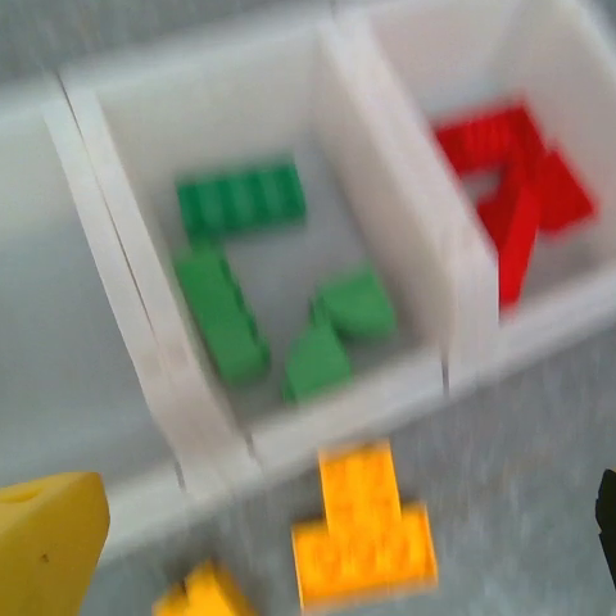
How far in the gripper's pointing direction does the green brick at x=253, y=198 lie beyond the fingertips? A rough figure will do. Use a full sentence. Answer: Ignoring sideways offset, the green brick at x=253, y=198 is ahead of the fingertips along the tool axis by 7 inches.
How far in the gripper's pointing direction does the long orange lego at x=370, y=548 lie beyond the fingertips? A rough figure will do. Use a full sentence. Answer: Ignoring sideways offset, the long orange lego at x=370, y=548 is ahead of the fingertips along the tool axis by 4 inches.
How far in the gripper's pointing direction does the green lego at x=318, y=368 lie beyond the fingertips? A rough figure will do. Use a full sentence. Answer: Ignoring sideways offset, the green lego at x=318, y=368 is ahead of the fingertips along the tool axis by 5 inches.
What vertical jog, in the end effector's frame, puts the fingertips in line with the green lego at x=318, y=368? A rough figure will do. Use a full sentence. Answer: In the gripper's own frame, the vertical correction needed to align with the green lego at x=318, y=368 is 2 inches down.
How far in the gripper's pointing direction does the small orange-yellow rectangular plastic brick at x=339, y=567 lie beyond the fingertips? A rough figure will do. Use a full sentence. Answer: Ignoring sideways offset, the small orange-yellow rectangular plastic brick at x=339, y=567 is ahead of the fingertips along the tool axis by 3 inches.
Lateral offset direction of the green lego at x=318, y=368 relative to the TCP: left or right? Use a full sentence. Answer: To reach the green lego at x=318, y=368, the hand has to go left.
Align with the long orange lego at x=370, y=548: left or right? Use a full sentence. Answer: Measured against the claw, the long orange lego at x=370, y=548 lies right.
